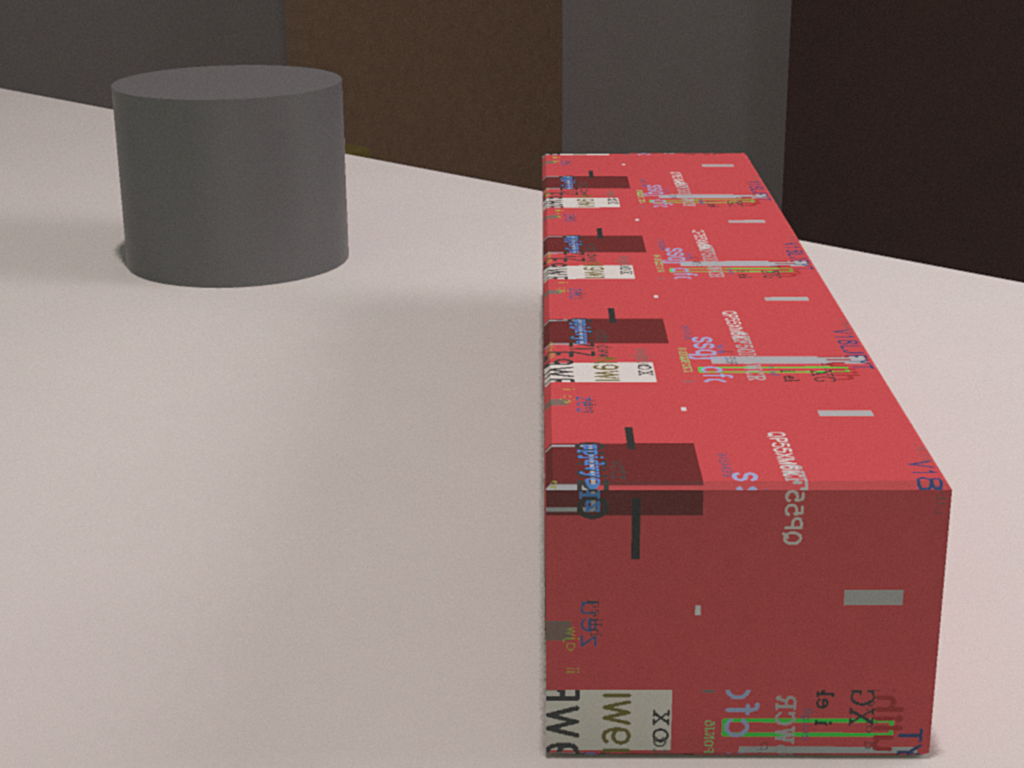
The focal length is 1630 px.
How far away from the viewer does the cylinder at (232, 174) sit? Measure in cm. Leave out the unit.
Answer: 39.0
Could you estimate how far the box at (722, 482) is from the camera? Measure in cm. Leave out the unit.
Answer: 18.7
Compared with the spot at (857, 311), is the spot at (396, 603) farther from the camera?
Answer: no
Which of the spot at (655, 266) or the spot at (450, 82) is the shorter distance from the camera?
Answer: spot at (655, 266)
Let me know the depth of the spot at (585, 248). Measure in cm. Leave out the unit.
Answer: 28.8
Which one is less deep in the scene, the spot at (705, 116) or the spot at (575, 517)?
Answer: spot at (575, 517)
